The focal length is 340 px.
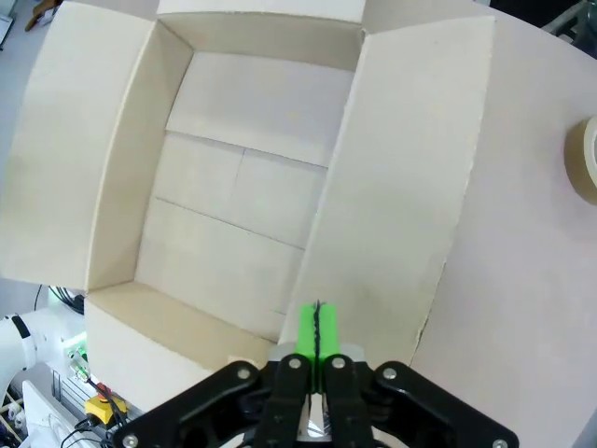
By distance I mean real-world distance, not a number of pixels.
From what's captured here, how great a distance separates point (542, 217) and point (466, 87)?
23.9 centimetres

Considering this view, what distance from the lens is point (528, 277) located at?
12.80 inches

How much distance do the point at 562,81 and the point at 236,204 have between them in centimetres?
45.8

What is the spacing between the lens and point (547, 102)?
1.009ft

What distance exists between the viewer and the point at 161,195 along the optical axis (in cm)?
43.0

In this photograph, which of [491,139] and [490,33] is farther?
[491,139]

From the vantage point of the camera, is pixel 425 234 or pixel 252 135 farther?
pixel 252 135

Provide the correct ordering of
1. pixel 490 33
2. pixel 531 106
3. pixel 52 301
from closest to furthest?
pixel 490 33 → pixel 531 106 → pixel 52 301

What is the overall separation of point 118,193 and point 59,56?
0.613 feet

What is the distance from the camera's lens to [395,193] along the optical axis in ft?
0.734

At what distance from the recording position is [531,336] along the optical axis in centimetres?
32.4

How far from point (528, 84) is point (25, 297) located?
4.100 feet

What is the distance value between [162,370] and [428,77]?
37.2cm

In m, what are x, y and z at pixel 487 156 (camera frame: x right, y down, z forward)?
(0.217, -0.087, 0.333)

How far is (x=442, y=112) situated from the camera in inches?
7.71

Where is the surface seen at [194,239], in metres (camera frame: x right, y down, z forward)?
(-0.136, 0.009, 0.418)

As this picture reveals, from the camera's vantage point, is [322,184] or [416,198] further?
[322,184]

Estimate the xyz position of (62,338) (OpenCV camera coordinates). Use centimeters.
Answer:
(-51.6, 23.1, 56.8)

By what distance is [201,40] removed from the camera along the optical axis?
37.0cm

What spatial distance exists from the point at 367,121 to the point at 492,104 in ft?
0.657

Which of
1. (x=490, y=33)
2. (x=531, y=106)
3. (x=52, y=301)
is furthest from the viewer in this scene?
(x=52, y=301)

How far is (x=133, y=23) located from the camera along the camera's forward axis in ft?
0.991

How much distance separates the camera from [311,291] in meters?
0.279
